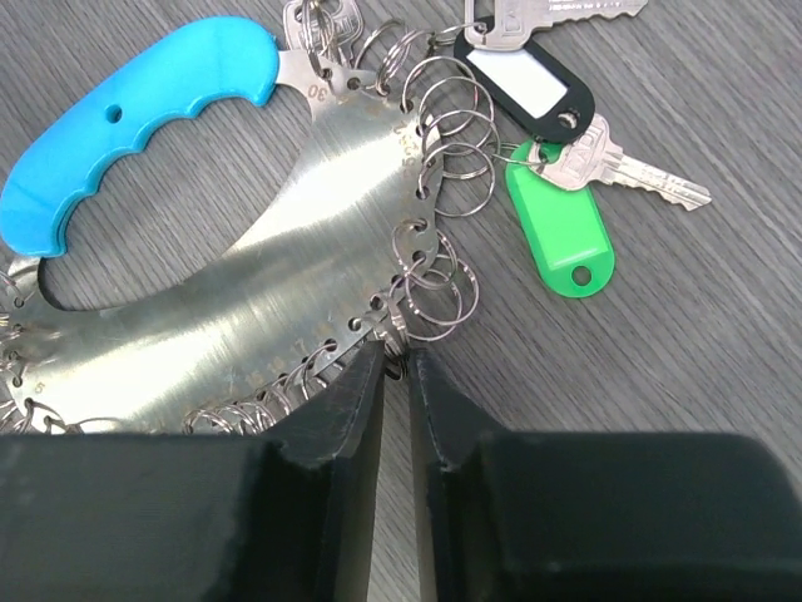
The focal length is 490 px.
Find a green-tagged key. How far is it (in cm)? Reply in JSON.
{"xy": [560, 220], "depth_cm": 14.2}
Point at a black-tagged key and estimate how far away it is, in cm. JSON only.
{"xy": [528, 82], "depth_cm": 14.2}
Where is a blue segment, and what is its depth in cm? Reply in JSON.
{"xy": [218, 57], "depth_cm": 15.6}
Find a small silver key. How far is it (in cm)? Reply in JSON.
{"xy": [594, 157], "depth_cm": 14.1}
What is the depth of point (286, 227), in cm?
15.9
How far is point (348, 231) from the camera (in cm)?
15.5
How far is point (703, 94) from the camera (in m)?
0.140
